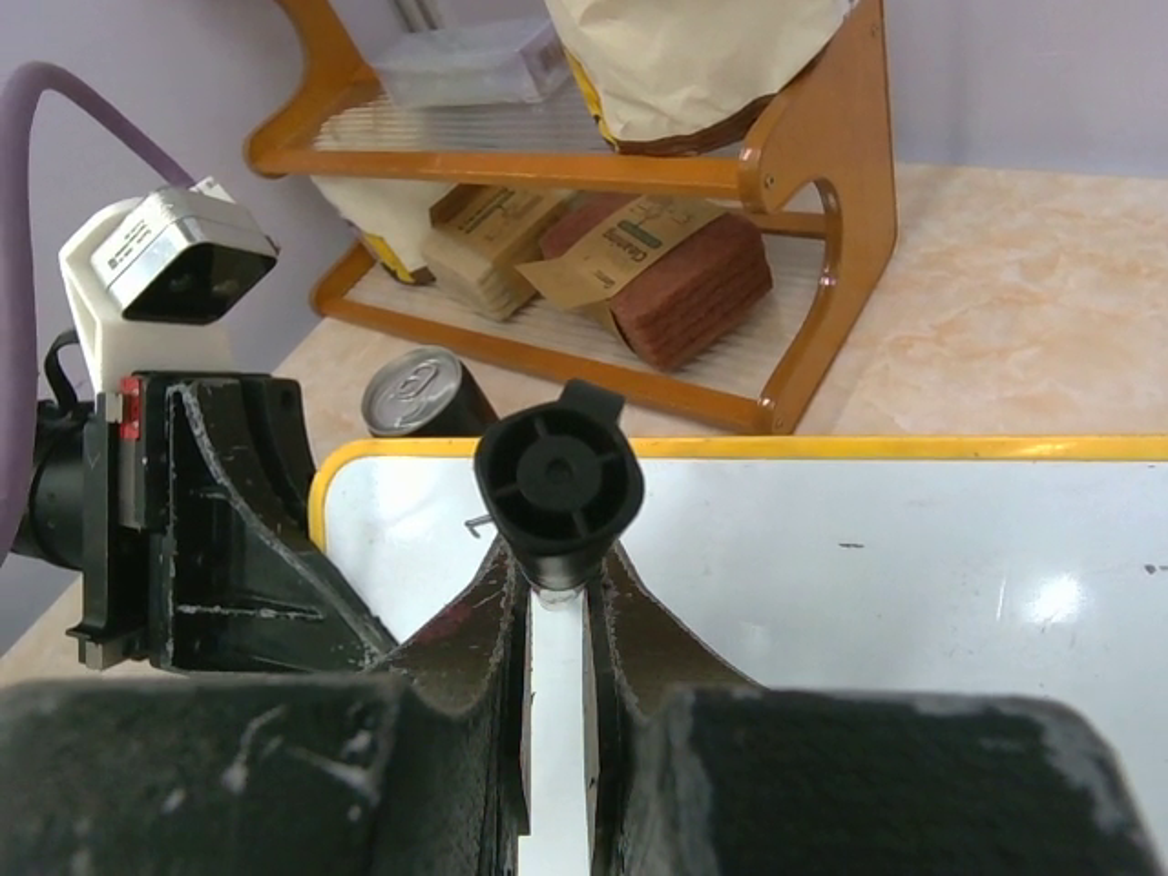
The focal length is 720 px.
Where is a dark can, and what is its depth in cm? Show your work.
Pixel: (424, 396)
Endpoints: (365, 392), (480, 392)
Apparent size = 480 - 365 = 115 px
True size ≈ 5.8 cm
Depth = focal length · true size / apparent size = 720 · 5.8 / 115 = 36.3 cm
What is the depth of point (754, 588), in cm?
19.2
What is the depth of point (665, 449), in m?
0.201
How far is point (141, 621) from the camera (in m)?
0.238
